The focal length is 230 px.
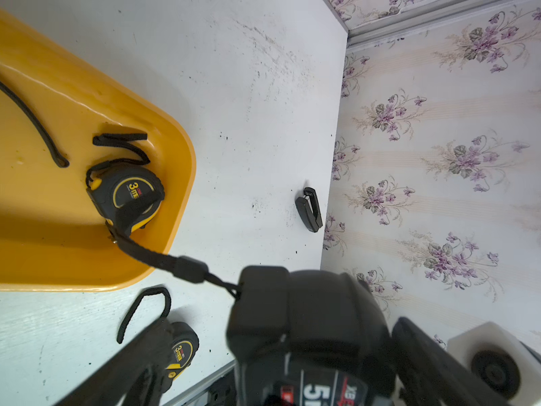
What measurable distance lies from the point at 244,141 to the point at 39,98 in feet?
0.784

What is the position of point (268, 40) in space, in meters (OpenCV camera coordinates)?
(-0.003, -0.267, 0.396)

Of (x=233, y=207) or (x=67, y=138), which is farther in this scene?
(x=233, y=207)

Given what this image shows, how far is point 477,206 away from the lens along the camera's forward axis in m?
0.472

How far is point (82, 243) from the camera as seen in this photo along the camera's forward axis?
0.809 ft

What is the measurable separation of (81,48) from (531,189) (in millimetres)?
727

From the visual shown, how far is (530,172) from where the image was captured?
418 mm

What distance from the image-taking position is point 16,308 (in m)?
0.221

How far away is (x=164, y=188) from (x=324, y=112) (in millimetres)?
423

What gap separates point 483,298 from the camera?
0.465 m

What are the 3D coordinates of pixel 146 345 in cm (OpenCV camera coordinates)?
(-4.3, 4.6, 8.2)

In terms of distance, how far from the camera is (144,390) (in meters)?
0.084

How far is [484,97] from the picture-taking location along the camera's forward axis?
0.466m

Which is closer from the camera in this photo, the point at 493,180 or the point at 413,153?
the point at 493,180

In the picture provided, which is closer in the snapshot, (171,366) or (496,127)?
(171,366)

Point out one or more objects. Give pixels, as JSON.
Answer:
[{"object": "black tape measure", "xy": [309, 334]}]

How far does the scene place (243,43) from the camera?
361mm

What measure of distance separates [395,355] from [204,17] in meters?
0.391
